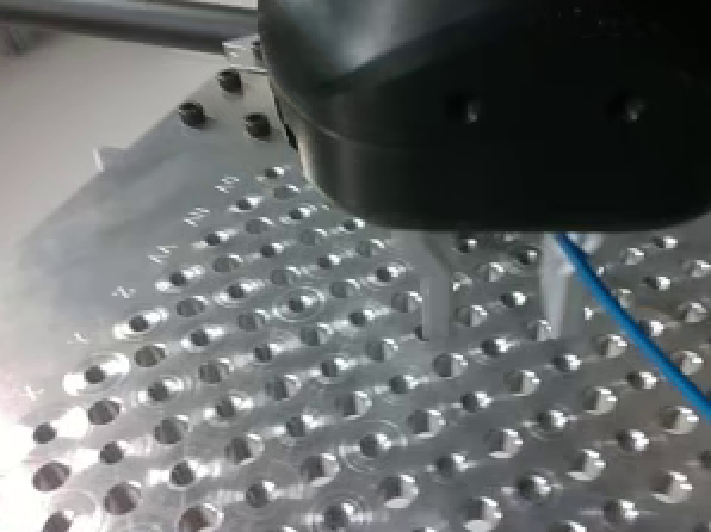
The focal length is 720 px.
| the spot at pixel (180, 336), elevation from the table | 0.0 inches |
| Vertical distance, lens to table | 5.9 inches |
